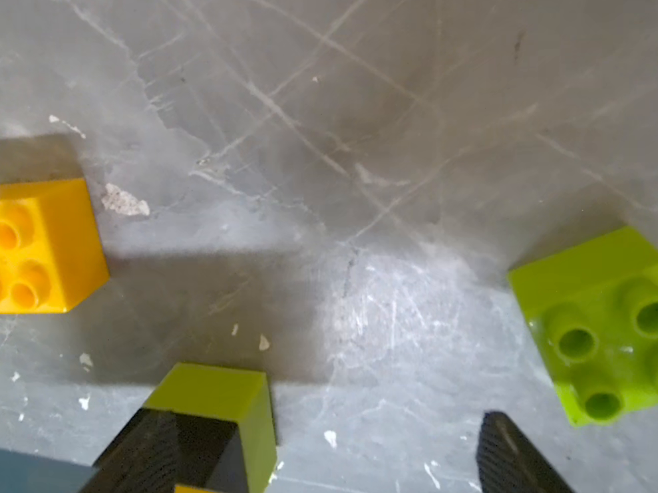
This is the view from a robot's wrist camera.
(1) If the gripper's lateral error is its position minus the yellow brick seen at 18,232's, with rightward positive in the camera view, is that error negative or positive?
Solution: positive
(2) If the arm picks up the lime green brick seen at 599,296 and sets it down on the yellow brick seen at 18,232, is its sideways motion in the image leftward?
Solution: yes
